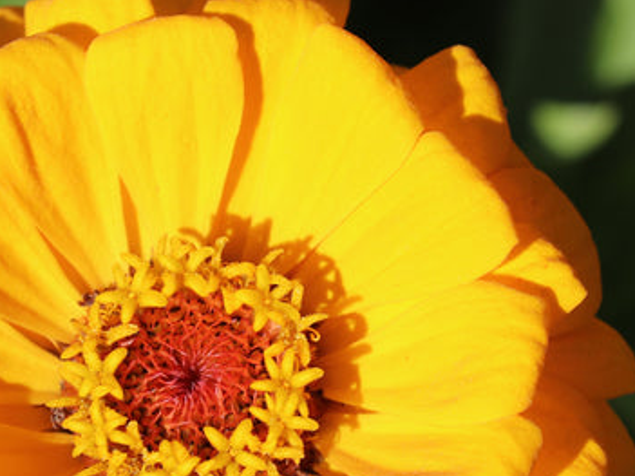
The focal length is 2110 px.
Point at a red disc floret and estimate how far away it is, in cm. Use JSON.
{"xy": [190, 370], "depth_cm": 18.9}
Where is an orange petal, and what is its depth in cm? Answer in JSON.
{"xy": [46, 149], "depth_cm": 17.7}
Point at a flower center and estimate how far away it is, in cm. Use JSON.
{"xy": [190, 380], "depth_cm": 18.9}
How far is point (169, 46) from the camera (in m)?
0.171
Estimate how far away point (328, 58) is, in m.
0.172
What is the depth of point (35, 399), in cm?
18.8
